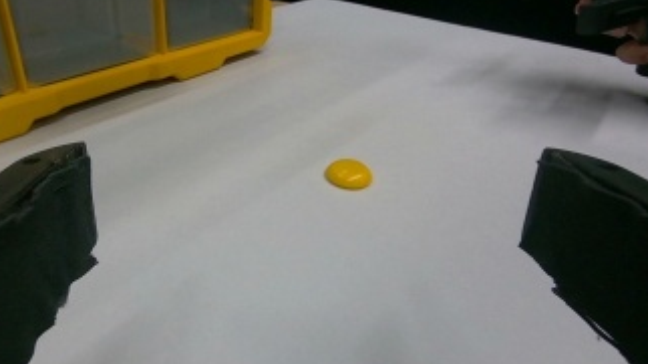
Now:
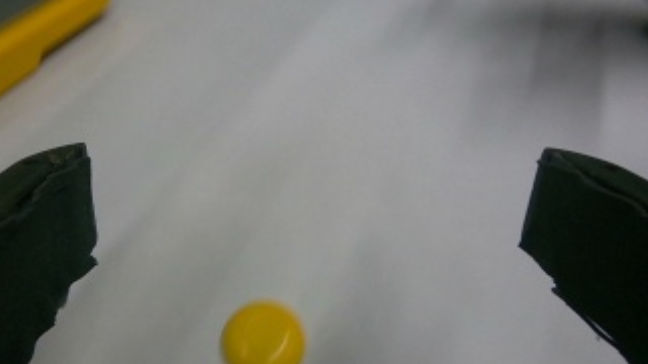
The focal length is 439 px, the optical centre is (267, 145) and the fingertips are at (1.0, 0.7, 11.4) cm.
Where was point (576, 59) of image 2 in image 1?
[584, 110]
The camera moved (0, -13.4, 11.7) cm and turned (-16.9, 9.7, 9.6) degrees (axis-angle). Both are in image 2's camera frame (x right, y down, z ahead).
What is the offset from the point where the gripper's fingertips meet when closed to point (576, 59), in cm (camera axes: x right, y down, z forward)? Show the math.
Match in image 1: (584, 110)
Lens distortion: small
Without the rotation = (584, 110) rotated by (16.9, -9.7, -9.6) degrees = (483, -64)
Parallax in y = -64 − 59 = -123 px
Pixels from centre = -64 − 145 = -209 px
Depth = (focal length × move down − pixels from centre × move ahead) / parallax = (439 × (-13.4) − (-209) × 11.7) / (-123) = (-5882.6 − (-2445.3)) / (-123) = -3437.3 / (-123) = 27.9 cm
Right of the camera ≈ 19.9 cm
Down from the camera ≈ -5.5 cm
From the fingertips = (right, down, depth) − fingertips = (19.9, -5.5, 27.9) − (1.0, 0.7, 11.4) = (18.9, -6.2, 16.5) cm
Is that point where the fingertips would close? no
